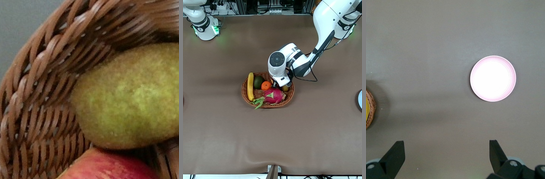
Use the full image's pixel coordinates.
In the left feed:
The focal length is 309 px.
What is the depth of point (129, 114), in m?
0.13
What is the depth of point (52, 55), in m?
0.14
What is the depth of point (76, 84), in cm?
15.6
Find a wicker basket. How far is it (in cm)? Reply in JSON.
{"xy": [25, 122], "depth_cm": 15.9}
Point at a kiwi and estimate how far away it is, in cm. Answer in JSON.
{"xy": [144, 94], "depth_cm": 13.3}
